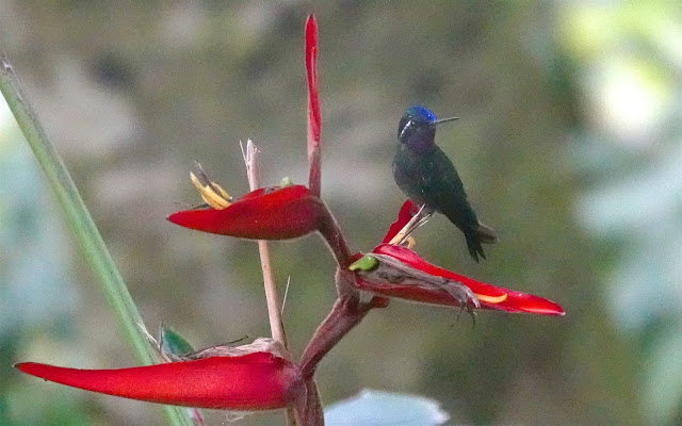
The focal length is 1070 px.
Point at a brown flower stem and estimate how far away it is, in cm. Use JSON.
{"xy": [265, 252], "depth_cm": 59.1}
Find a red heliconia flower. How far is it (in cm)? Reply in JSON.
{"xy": [196, 379], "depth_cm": 50.2}
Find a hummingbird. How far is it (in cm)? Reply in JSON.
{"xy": [435, 177], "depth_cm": 53.3}
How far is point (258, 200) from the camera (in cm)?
47.5
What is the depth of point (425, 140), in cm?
53.2
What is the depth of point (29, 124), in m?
0.515
